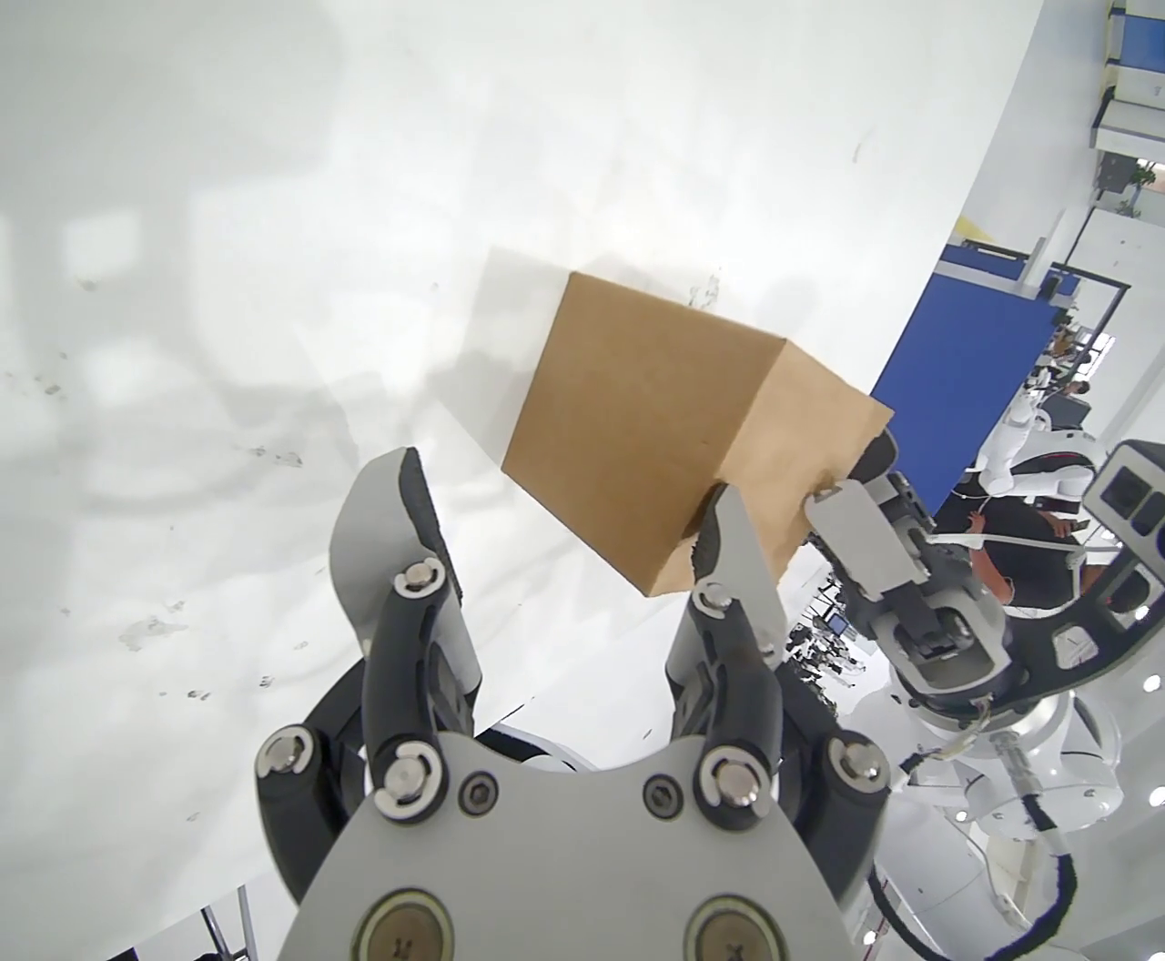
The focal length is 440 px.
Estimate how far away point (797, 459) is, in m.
0.145
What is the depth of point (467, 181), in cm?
11.4
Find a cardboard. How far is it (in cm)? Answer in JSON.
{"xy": [649, 401], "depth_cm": 13.5}
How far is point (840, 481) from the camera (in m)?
0.166
